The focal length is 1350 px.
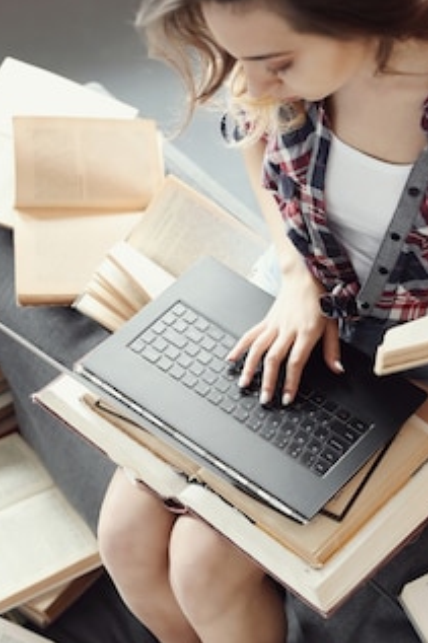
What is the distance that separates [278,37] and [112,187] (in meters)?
0.70

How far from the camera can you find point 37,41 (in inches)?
121

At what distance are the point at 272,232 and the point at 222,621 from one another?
51cm

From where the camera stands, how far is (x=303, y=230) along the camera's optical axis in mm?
1706

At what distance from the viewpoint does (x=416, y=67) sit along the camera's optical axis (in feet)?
4.87

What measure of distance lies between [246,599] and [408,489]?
0.27 metres

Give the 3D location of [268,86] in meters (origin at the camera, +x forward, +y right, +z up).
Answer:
(1.42, 0.06, 0.25)

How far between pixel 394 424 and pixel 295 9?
49 cm

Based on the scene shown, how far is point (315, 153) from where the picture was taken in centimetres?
160

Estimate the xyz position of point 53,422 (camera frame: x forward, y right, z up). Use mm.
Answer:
(1956, -231, -147)

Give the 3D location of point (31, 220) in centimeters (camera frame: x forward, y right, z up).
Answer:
(197, -26, 15)

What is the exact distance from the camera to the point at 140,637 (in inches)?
74.9

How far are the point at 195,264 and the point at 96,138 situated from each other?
379 millimetres

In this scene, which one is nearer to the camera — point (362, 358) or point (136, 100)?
point (362, 358)

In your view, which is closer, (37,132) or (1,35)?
(37,132)

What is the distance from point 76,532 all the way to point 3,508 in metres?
0.12

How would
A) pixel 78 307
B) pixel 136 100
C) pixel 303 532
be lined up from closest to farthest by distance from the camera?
pixel 303 532 < pixel 78 307 < pixel 136 100

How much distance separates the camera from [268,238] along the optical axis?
2.01 m

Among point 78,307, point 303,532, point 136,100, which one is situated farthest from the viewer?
point 136,100

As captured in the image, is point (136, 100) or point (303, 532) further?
point (136, 100)

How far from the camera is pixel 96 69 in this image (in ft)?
9.83

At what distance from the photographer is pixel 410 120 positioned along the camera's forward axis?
5.00 ft

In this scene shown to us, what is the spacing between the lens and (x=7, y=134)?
208 cm
